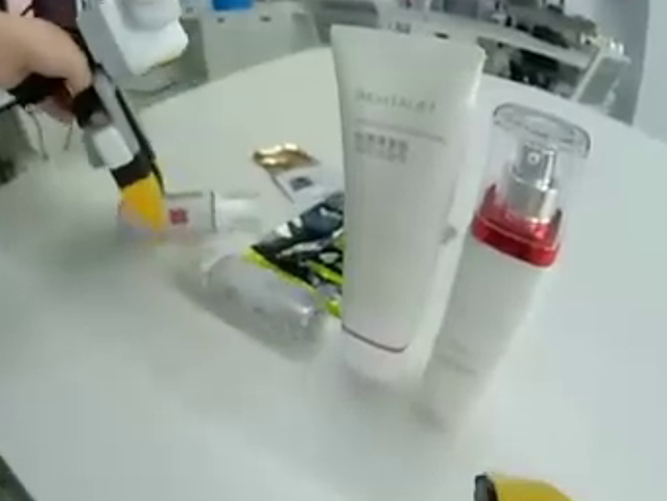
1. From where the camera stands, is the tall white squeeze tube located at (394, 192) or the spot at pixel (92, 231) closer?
The tall white squeeze tube located at (394, 192)
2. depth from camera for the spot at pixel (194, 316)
278 mm
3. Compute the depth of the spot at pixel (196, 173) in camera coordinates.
458 mm
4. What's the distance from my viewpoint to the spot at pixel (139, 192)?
292 mm
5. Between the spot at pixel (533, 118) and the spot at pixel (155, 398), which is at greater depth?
The spot at pixel (155, 398)
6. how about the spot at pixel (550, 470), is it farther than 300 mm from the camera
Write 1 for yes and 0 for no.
0
